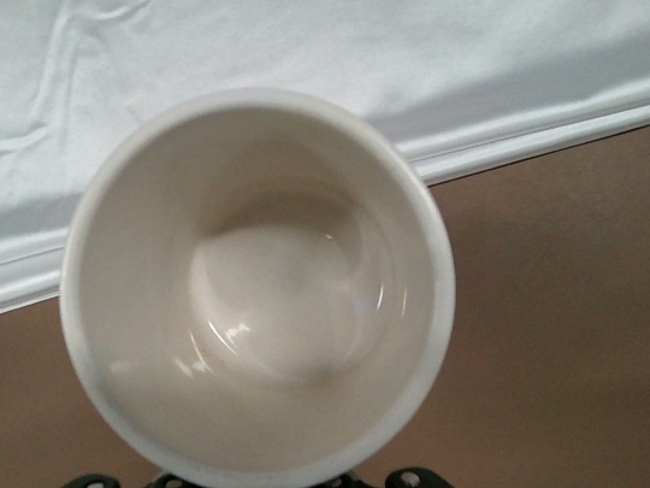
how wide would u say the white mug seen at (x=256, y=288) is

93 millimeters

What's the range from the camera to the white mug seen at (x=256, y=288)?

192 millimeters

